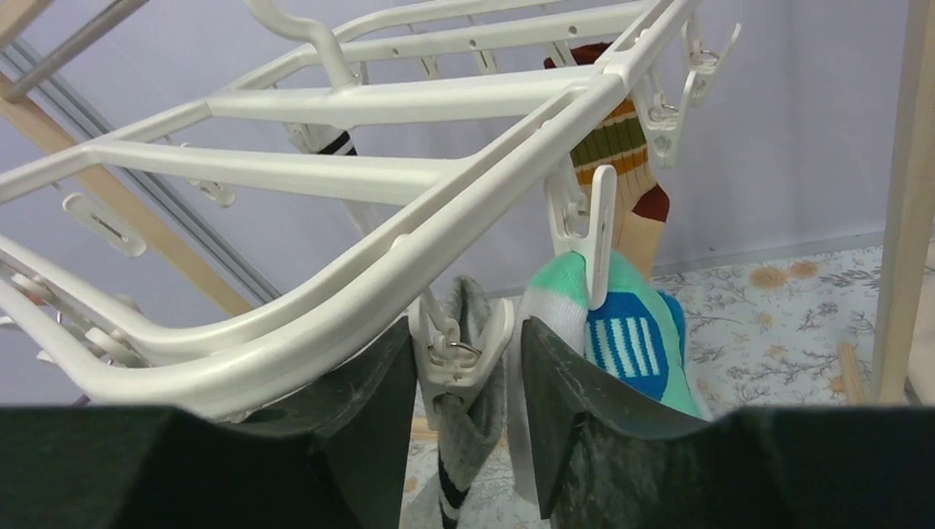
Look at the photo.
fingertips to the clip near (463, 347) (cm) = 1
